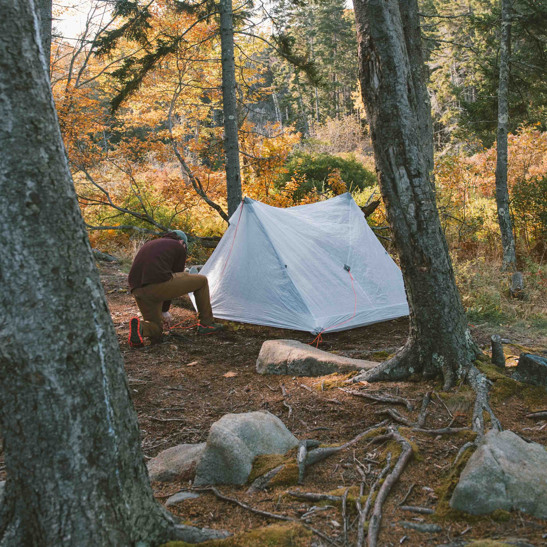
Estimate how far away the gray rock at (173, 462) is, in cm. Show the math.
Endpoints: (146, 464), (200, 459)
Actual span ≈ 28.5 cm
Apparent span = √((200 − 146)² + (464 − 459)²) = 54 px
Focal length ≈ 450 px
Depth = focal length × actual span ÷ apparent span = 450 × 28.5 ÷ 54 = 237.5 cm
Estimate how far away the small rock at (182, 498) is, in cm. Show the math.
Endpoints: (164, 505), (199, 493)
Actual span ≈ 16.8 cm
Apparent span = √((199 − 164)² + (505 − 493)²) = 37 px
Depth = focal length × actual span ÷ apparent span = 450 × 16.8 ÷ 37 = 204.3 cm
